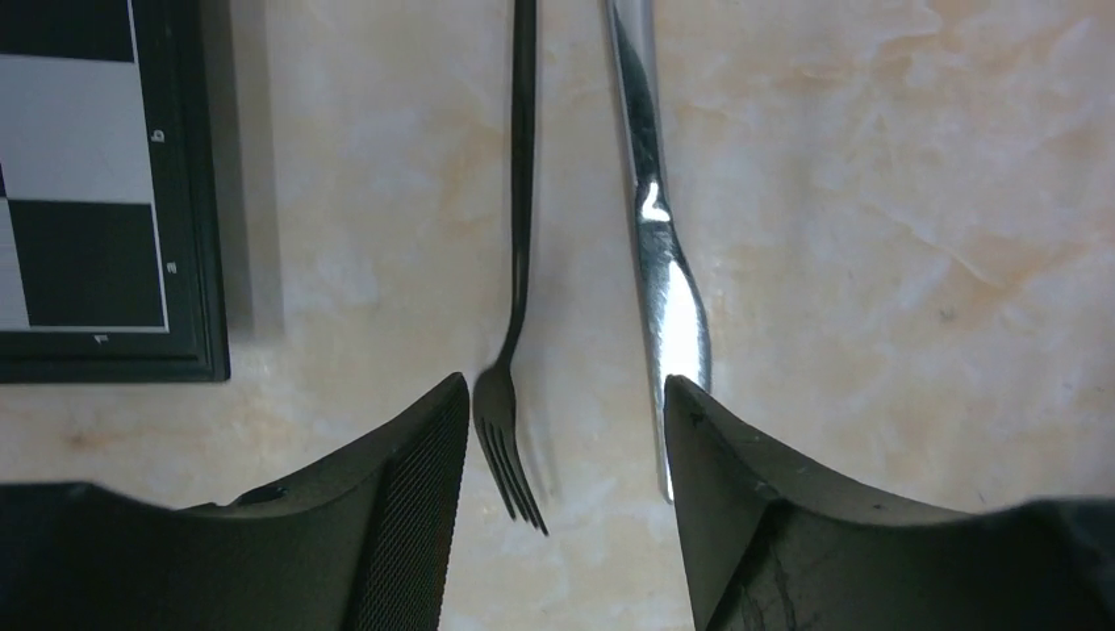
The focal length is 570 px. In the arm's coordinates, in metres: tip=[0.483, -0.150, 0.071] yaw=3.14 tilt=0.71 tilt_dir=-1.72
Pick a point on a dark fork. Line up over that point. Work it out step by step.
Dark fork: at (493, 391)
Spot straight below the gripper: (548, 348)
Error right in the picture ~ -0.020 m
Error up in the picture ~ -0.014 m
Picture right, in the arm's axes = (cos(yaw), sin(yaw)) = (cos(3.14), sin(3.14)) = (-1.000, 0.002)
Picture up, in the arm's axes = (-sin(yaw), cos(yaw)) = (-0.002, -1.000)
Move = error right * picture right + error up * picture up = -0.020 * (-1.000, 0.002) + (-0.014) * (-0.002, -1.000) = (0.020, 0.014) m
Goal = tip + move = (0.483, -0.150) + (0.020, 0.014) = (0.503, -0.136) m
Length of the move = sqrt(0.020**2 + 0.014**2) = 0.024 m
Lined up to begin with (within 0.02 m)? 0.024 >= 0.02, so no
